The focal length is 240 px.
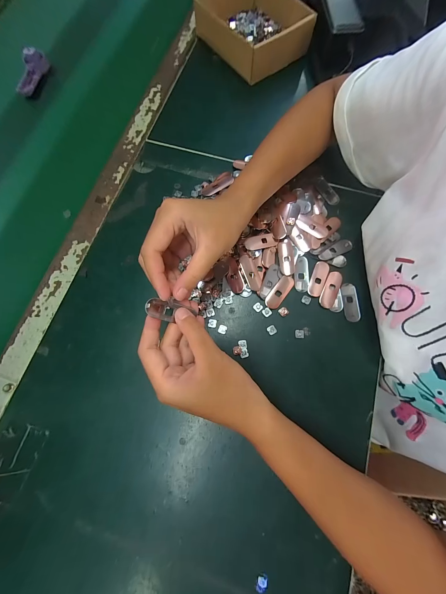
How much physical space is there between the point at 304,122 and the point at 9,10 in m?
0.699

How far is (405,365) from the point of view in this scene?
0.822 ft

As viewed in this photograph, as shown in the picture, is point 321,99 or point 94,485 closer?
point 94,485

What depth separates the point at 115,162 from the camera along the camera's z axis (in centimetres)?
37.4

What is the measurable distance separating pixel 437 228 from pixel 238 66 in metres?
0.419

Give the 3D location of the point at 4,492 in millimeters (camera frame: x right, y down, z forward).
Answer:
(-231, 208, 256)

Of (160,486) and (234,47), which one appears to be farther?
(234,47)

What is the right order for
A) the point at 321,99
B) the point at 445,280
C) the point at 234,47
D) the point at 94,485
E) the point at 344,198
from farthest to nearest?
the point at 234,47 → the point at 344,198 → the point at 321,99 → the point at 94,485 → the point at 445,280

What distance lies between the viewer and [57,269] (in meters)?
0.329

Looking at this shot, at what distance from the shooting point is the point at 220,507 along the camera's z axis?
24.9 cm

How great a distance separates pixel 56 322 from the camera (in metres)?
0.306

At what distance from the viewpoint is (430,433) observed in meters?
0.285

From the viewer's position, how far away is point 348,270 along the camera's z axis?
12.47 inches

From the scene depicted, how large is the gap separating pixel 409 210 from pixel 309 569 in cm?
36.1

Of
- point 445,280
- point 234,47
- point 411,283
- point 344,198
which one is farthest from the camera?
point 234,47

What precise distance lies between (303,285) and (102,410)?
284mm

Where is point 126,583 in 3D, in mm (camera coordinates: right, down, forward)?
(-93, 276, 233)

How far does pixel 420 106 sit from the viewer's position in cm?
20.5

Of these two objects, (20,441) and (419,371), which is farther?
(20,441)

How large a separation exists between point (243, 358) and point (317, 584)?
21.6 centimetres

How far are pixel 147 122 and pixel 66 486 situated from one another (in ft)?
1.660

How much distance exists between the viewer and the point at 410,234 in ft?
0.752

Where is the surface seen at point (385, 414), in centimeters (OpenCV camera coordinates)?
(23.5, 17.0, 34.9)
